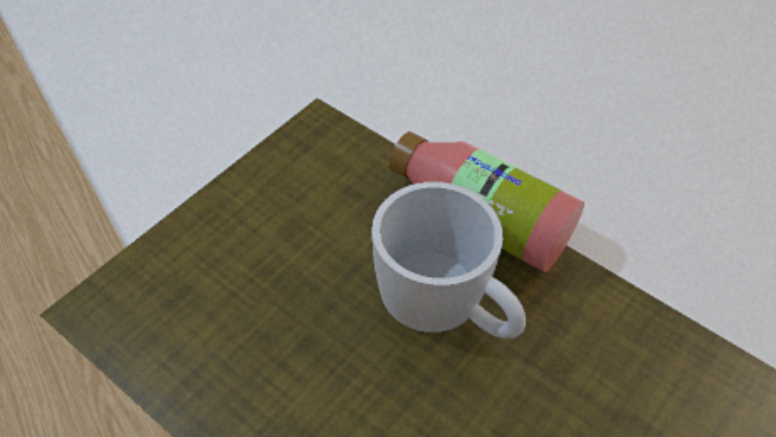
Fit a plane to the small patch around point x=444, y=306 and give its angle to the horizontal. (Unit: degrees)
Approx. 85°
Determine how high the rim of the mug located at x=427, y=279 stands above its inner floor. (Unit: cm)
Approx. 5.8 centimeters
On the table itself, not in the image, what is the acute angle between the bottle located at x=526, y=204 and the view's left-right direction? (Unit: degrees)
Approx. 35°
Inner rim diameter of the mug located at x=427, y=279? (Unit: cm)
Approx. 6.6 centimeters
